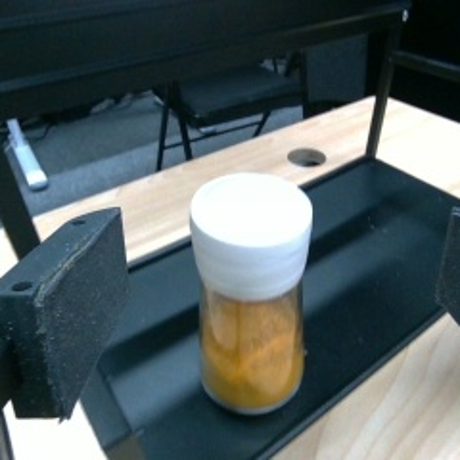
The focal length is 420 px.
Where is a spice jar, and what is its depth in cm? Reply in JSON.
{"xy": [252, 209], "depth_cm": 18.9}
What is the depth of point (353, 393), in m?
0.28
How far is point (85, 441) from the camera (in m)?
0.26
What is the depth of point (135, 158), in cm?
179.1
